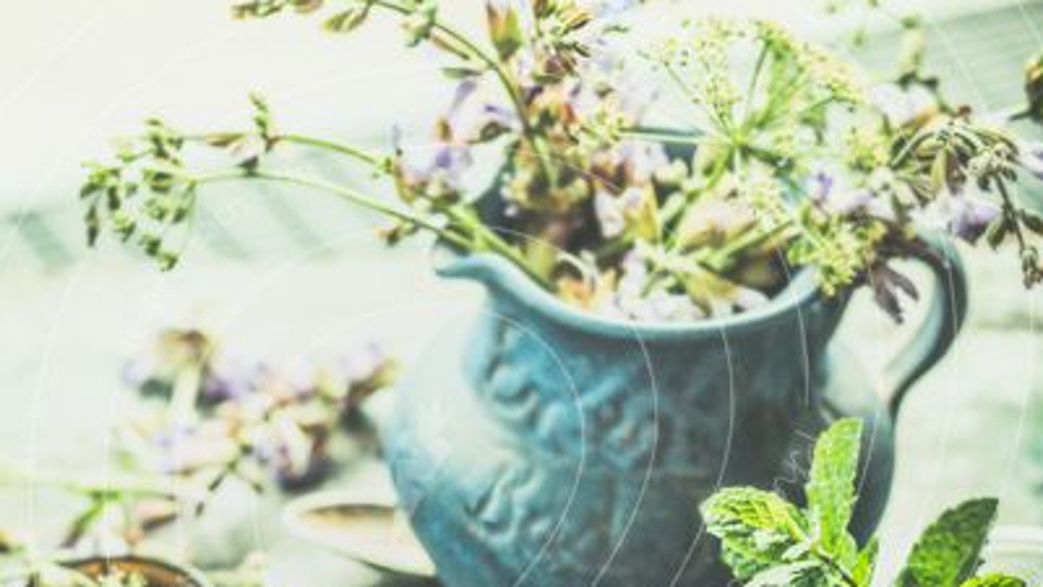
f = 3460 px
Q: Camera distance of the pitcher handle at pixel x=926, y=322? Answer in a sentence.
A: I'd say 0.744 meters.
